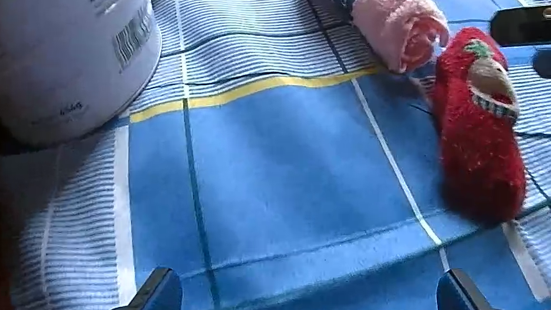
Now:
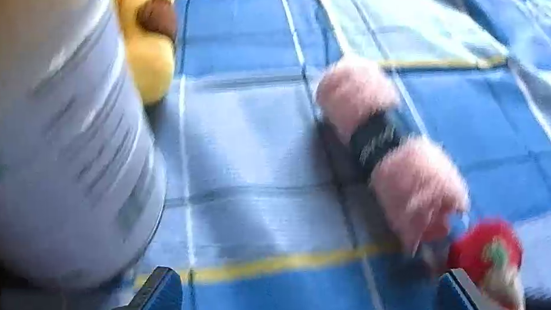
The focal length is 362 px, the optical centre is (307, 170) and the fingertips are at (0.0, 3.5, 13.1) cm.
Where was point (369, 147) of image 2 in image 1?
out of view
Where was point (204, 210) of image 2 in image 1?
[198, 54]
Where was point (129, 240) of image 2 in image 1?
[126, 71]
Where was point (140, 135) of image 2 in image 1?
out of view
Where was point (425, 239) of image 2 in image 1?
[409, 56]
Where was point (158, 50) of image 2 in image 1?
out of view
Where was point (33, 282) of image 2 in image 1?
[31, 139]
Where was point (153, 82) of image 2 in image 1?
out of view
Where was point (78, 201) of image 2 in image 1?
[84, 3]
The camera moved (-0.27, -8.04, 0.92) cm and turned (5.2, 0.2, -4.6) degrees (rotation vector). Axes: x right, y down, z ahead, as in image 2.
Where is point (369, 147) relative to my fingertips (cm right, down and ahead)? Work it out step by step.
Match in image 1: out of view, so can't triangulate
Estimated depth ≈ 20.5 cm
Right of the camera = (x - centre x) · depth / focal length = (369 - 307) · 20.5 / 362 = 3.5 cm
Down from the camera = (y - centre y) · depth / focal length = (147 - 170) · 20.5 / 362 = -1.3 cm
Offset = (right, down, depth) - fingertips = (3.5, -1.3, 20.5) - (0.0, 3.5, 13.1) = (3.5, -4.8, 7.4) cm
Would closing now pinch that exact spot? no
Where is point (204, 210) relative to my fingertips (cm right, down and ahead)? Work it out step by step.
Match in image 1: (198, 54)
Lens distortion: too large to triangulate
Estimated depth ≈ 20.2 cm
Right of the camera ≈ -5.9 cm
Down from the camera ≈ 2.3 cm
Offset = (right, down, depth) - fingertips = (-5.9, 2.3, 20.2) - (0.0, 3.5, 13.1) = (-5.9, -1.2, 7.1) cm
Would closing now pinch that exact spot? no
